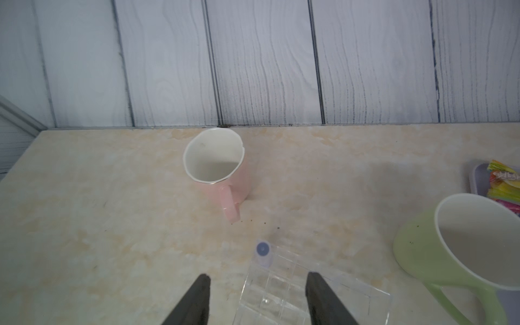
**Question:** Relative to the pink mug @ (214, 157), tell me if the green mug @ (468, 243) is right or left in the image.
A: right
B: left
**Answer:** A

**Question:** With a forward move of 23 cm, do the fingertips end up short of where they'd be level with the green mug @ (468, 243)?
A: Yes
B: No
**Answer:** B

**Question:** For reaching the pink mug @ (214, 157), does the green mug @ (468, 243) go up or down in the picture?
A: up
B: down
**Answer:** A

